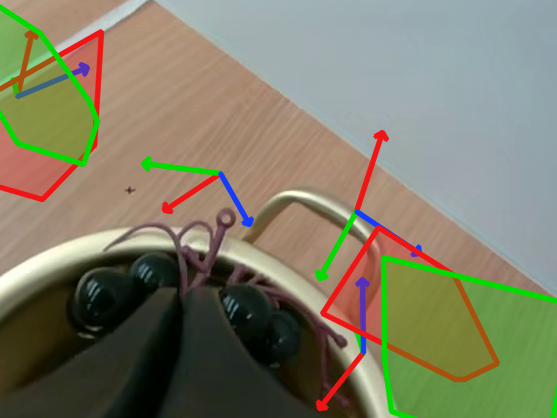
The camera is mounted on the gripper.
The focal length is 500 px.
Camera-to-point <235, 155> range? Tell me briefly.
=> Around 292 millimetres.
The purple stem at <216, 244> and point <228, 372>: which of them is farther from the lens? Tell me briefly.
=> Probably the purple stem at <216, 244>.
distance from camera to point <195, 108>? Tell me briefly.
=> Close to 302 millimetres.
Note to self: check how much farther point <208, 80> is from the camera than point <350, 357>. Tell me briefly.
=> About 141 millimetres further away.
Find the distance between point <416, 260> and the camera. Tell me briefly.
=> Estimated at 282 millimetres.
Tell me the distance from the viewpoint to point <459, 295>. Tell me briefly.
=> About 278 millimetres from the camera.
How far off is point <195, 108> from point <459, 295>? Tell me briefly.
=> Estimated: 186 millimetres.
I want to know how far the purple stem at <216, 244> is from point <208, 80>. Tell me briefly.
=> Around 165 millimetres, point to point.
